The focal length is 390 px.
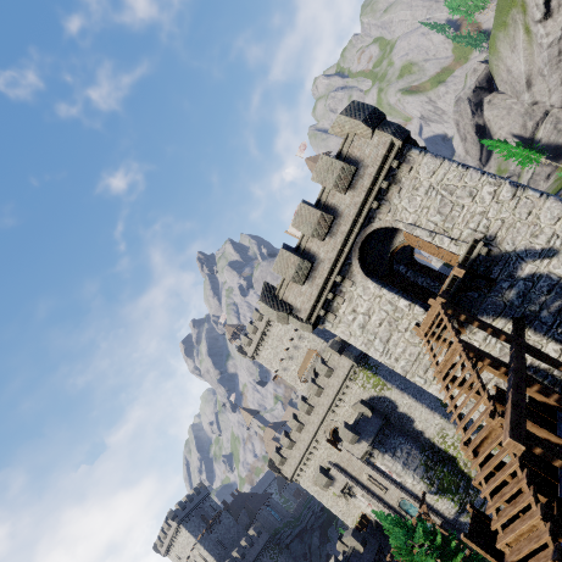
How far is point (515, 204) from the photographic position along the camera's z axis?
16528mm

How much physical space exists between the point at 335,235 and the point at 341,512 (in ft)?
150

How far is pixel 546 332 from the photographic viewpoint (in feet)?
54.9

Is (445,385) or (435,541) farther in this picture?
(435,541)

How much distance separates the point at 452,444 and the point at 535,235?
3571 centimetres

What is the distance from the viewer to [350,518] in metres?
51.9

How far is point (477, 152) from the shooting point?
79205 millimetres

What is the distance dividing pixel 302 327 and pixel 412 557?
78.8 ft

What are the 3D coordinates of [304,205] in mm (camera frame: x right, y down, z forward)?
(1164, -3837, 19400)

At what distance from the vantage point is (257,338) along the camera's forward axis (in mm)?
66562

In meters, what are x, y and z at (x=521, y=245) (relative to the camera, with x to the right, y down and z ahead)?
(9.76, -1.52, 16.65)

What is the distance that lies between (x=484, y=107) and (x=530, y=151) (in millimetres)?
12541

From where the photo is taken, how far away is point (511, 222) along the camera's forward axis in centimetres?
1667

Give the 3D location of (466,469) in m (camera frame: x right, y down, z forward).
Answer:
(19.54, 19.79, 44.25)

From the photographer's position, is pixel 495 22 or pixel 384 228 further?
pixel 495 22

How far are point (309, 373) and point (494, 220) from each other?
5011cm

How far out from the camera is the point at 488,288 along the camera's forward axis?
57.0 feet

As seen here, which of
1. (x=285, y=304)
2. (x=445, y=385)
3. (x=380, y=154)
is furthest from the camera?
(x=285, y=304)

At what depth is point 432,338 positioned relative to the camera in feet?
53.2

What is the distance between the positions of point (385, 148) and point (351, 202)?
2.86 meters

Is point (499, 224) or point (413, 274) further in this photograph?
point (413, 274)

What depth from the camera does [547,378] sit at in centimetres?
1695

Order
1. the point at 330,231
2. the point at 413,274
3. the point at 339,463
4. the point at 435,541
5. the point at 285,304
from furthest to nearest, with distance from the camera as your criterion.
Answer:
the point at 339,463 > the point at 435,541 > the point at 413,274 > the point at 285,304 > the point at 330,231
